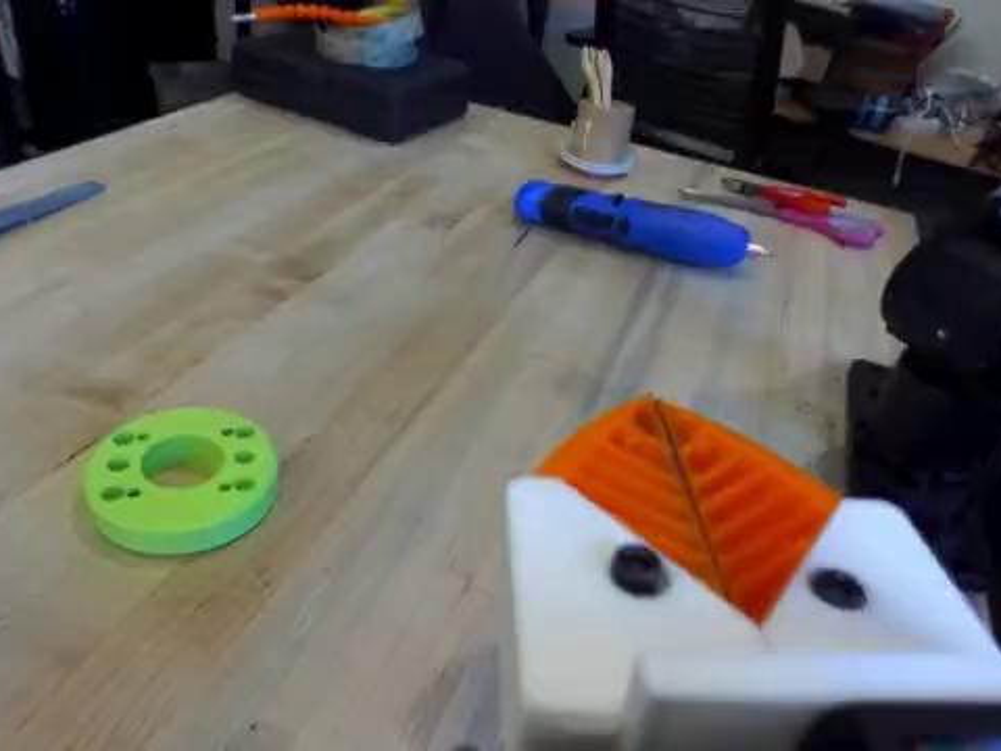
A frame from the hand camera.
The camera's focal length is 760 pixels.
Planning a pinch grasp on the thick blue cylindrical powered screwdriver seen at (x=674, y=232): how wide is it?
4.2 centimeters

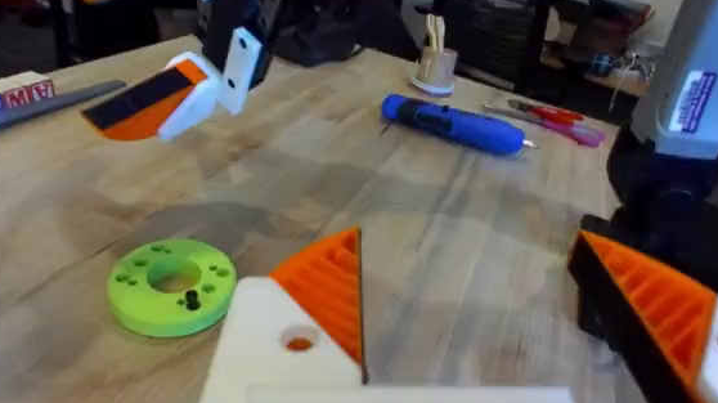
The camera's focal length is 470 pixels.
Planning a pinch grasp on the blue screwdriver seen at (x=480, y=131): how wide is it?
4.2 centimeters

